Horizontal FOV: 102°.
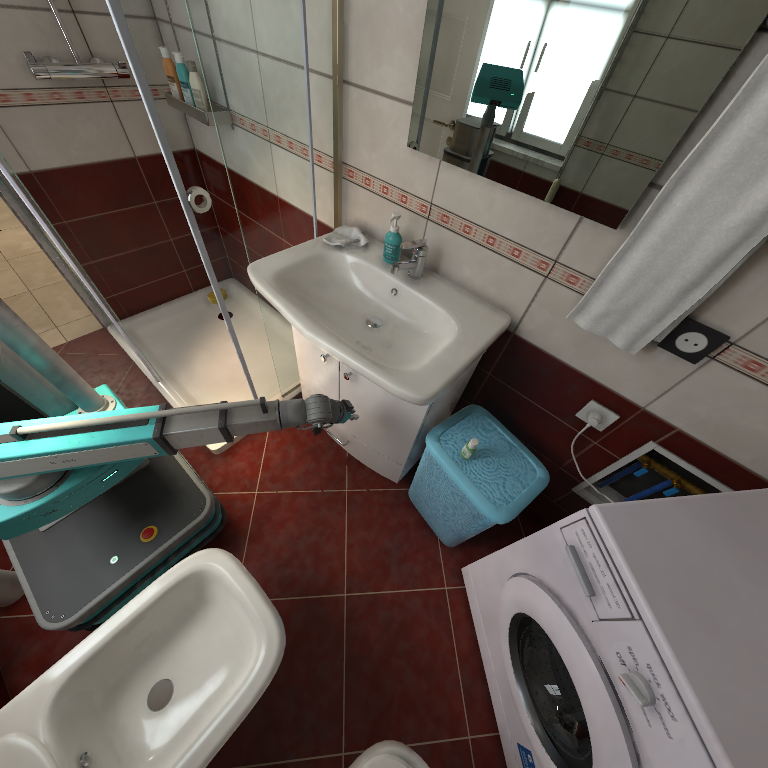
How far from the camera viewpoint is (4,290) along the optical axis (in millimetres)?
1923

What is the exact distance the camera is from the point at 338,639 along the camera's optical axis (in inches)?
42.46

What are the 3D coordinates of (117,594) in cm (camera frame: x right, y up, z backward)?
(-80.6, -63.6, -92.9)

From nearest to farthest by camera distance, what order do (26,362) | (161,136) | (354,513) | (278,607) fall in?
(161,136) < (26,362) < (278,607) < (354,513)

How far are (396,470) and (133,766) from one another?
39.27 inches

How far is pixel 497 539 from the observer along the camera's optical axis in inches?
53.02

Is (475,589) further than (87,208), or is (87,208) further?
(87,208)

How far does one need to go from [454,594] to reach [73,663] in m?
1.12

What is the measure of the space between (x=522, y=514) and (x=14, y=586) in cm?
191.6

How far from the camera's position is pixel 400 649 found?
108.1 centimetres

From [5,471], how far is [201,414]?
0.39 m

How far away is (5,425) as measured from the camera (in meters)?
0.66

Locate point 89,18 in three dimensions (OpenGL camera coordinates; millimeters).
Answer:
(-1105, 1371, -1153)

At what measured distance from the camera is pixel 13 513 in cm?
69.7

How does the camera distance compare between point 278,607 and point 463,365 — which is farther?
point 278,607

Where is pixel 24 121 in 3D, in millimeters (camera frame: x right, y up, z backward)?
(-1376, 1005, -1177)

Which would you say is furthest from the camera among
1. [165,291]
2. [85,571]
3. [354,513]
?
[165,291]

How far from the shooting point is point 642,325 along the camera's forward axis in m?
0.69

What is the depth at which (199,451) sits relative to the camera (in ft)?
4.71

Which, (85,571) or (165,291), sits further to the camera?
(165,291)

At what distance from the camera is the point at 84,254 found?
1.53 metres

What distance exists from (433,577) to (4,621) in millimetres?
1461

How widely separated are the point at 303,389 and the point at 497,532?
43.54 inches
